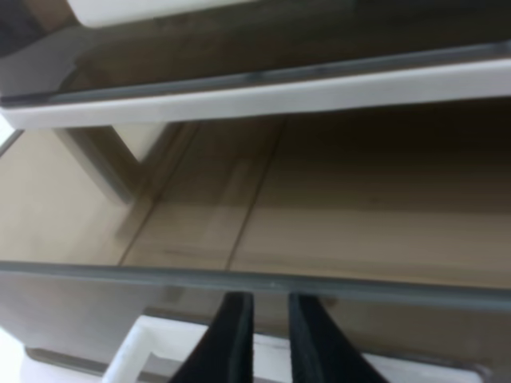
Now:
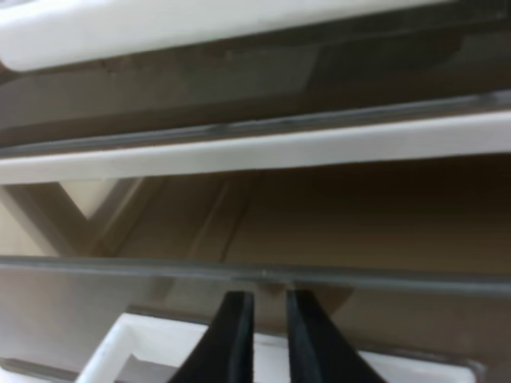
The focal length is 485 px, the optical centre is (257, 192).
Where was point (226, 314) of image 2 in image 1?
on the gripper
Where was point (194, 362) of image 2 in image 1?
on the gripper
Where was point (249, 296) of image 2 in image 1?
on the gripper
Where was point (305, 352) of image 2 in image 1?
on the gripper
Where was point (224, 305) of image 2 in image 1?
on the gripper
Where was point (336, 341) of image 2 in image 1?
on the gripper
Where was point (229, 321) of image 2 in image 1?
on the gripper
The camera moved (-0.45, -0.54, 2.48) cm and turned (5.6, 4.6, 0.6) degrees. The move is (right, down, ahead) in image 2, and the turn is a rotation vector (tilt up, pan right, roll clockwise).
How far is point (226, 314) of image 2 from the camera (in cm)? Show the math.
Match in image 1: it moves with the camera, so can't triangulate
Estimated depth ≈ 10.2 cm
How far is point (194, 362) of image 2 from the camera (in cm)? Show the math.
Match in image 1: it moves with the camera, so can't triangulate
Estimated depth ≈ 8.5 cm
